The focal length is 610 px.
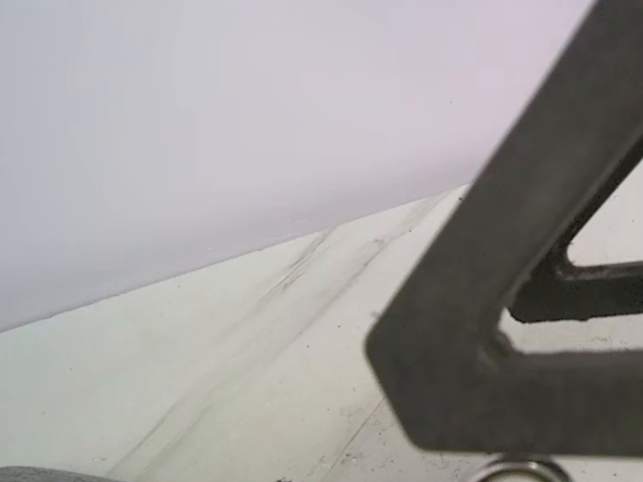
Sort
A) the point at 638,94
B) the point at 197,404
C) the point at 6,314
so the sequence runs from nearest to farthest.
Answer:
the point at 638,94 → the point at 197,404 → the point at 6,314

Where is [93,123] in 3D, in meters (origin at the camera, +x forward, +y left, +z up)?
(0.579, 0.164, 0.082)

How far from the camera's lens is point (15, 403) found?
0.506 m

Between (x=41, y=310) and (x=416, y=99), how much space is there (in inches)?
15.18

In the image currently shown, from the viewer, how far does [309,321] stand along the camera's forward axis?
53.5 cm

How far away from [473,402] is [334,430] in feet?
1.241

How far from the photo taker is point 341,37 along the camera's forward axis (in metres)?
0.623

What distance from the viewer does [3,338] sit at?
0.576 meters

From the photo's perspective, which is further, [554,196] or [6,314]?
[6,314]

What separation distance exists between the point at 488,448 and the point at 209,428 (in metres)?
0.407

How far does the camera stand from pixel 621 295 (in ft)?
0.389

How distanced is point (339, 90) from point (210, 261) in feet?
0.647

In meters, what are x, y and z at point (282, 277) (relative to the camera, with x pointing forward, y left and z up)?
(0.597, 0.028, -0.033)

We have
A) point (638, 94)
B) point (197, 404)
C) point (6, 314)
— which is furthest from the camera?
point (6, 314)

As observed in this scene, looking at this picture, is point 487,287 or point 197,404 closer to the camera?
point 487,287

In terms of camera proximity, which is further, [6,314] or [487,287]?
[6,314]

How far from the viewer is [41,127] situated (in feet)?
1.863

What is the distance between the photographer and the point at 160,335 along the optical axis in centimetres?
55.1

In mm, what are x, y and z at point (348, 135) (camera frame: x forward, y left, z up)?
(663, -35, 98)

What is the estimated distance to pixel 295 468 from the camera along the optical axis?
0.407 m

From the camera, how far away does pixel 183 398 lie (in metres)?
0.482

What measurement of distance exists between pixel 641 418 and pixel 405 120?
25.37 inches
